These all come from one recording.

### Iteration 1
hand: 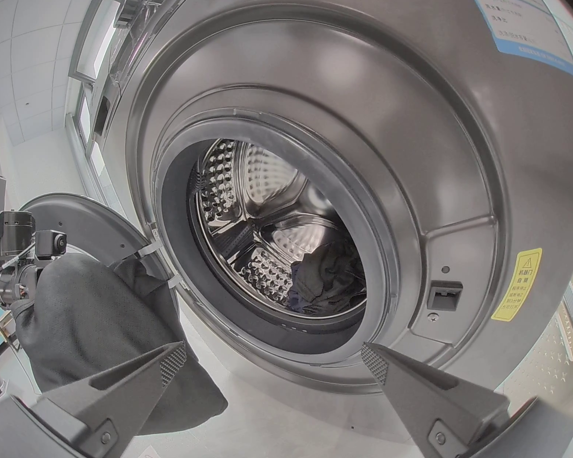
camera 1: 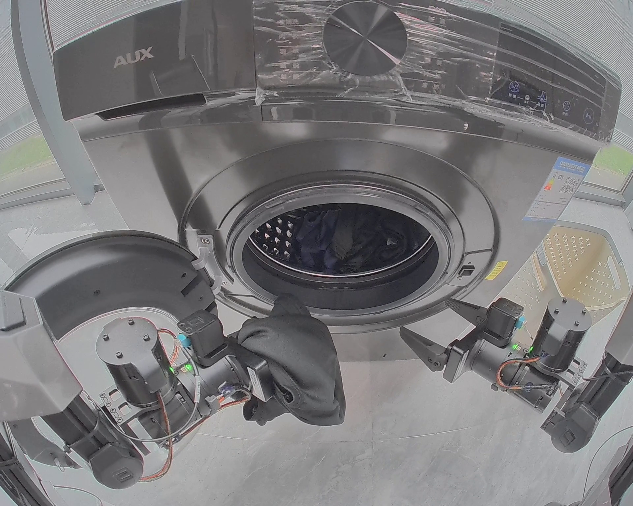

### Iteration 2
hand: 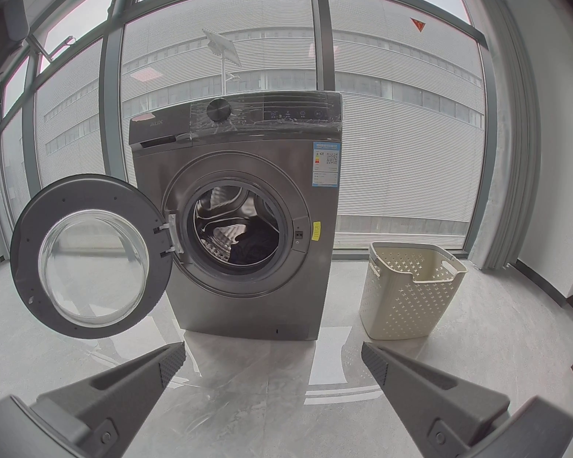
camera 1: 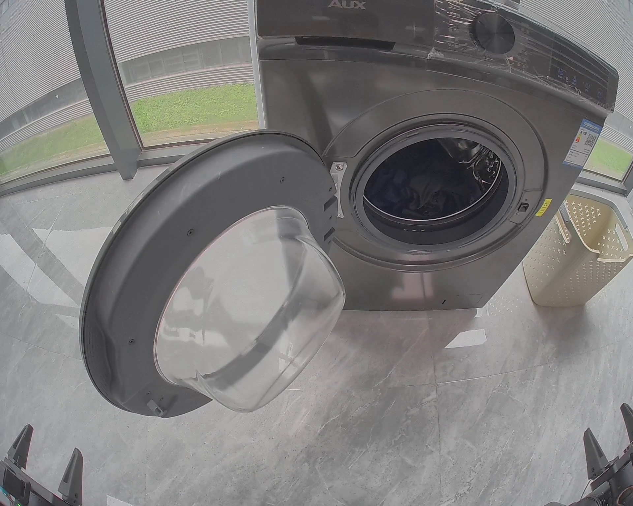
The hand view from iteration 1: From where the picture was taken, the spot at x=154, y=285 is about 17cm away.
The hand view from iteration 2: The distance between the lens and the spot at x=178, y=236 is 54cm.
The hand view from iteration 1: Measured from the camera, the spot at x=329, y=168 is 11cm away.
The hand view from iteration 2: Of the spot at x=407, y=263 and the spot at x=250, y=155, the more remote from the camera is the spot at x=407, y=263.
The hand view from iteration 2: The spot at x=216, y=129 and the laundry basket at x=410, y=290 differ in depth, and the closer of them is the spot at x=216, y=129.
